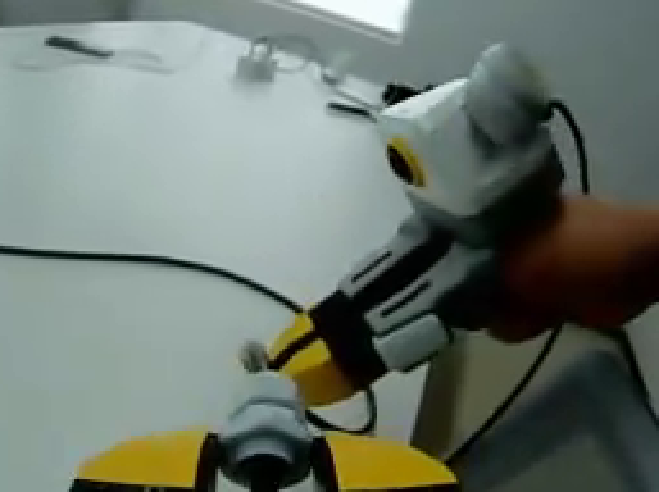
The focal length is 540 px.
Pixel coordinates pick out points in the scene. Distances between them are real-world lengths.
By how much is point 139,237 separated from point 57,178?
0.490 ft

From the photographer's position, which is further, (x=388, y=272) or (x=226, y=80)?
(x=226, y=80)

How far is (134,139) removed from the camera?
0.765 metres

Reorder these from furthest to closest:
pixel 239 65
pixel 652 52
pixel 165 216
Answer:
pixel 652 52, pixel 239 65, pixel 165 216

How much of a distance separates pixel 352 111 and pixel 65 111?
0.811m

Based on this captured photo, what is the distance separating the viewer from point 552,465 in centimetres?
29.2

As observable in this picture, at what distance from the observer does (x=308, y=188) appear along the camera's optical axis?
2.658 feet

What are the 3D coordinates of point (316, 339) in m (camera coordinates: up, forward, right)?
(-0.049, 0.281, -0.006)

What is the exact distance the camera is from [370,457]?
0.329 ft

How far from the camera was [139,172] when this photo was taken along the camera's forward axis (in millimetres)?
669

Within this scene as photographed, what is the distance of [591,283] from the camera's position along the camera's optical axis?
24.7 centimetres

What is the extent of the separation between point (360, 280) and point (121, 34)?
1.449m

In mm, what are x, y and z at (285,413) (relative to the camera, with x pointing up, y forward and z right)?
(-38, 119, -9)

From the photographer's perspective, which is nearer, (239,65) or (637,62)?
(239,65)

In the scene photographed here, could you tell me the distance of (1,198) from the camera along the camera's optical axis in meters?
0.498

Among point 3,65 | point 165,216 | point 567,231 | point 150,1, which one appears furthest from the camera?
point 150,1

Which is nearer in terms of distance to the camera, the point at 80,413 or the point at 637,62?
the point at 80,413

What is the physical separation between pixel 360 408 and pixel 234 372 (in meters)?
0.104

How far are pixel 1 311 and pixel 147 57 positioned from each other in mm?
1070

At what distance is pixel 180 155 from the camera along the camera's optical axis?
0.770 m

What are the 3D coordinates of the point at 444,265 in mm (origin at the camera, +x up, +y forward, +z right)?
(-10, 255, 55)

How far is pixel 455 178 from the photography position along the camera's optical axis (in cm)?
23.2

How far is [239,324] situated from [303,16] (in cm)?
224.6
